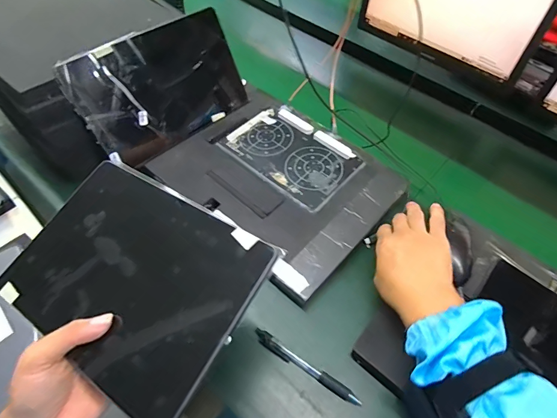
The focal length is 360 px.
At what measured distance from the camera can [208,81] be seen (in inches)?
23.89

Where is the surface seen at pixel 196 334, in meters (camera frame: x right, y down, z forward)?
(-0.066, 0.102, 0.312)

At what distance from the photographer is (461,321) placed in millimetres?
323

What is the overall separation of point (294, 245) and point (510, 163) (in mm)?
542

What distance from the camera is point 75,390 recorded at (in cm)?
34.5

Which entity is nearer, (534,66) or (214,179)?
(214,179)

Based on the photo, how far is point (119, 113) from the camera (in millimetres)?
539

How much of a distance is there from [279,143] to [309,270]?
23.2cm

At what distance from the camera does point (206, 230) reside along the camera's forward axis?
358 millimetres

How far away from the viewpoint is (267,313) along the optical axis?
46.6 centimetres

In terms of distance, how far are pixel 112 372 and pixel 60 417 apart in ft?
0.21

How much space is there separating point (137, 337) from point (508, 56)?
72.8 centimetres

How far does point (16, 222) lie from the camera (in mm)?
687

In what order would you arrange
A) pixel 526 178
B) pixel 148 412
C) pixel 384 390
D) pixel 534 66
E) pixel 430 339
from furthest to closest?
pixel 534 66
pixel 526 178
pixel 384 390
pixel 430 339
pixel 148 412

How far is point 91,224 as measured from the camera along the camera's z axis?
400 millimetres

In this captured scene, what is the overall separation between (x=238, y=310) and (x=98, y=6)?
619mm

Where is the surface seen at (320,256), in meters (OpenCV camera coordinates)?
(0.058, 0.063, 0.488)

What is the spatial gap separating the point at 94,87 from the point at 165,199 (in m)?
0.24

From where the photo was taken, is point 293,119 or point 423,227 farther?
point 293,119

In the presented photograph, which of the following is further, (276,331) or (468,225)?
(468,225)

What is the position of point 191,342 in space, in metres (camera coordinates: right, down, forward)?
(-0.068, 0.107, 0.311)

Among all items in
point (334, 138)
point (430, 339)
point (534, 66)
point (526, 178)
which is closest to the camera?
point (430, 339)

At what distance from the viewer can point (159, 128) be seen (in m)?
0.58
